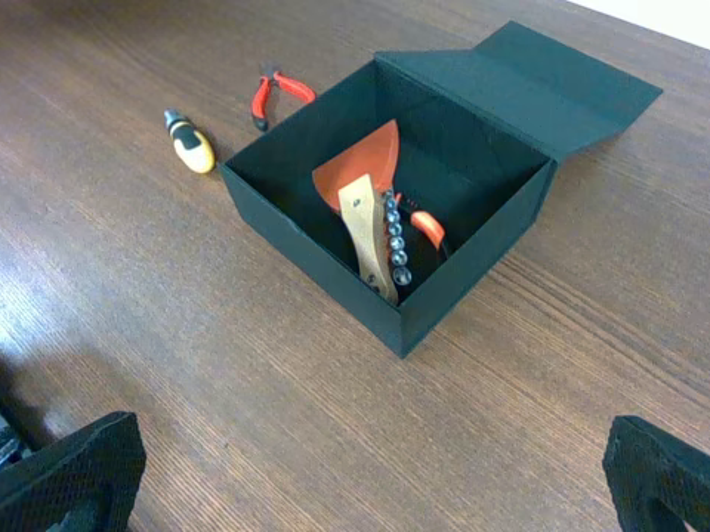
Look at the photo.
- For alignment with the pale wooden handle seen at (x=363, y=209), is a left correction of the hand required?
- Yes
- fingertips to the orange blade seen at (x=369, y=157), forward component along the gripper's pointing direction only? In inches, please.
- 14.3 inches
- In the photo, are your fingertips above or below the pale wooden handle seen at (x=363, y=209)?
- Below
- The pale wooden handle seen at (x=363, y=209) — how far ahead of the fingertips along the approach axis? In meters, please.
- 0.318 meters
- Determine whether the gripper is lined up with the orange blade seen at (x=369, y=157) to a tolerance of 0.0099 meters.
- No
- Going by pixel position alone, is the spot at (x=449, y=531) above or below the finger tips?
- Below
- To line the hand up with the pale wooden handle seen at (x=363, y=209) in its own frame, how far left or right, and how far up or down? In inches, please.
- Left by 0.4 inches, then down by 2.2 inches
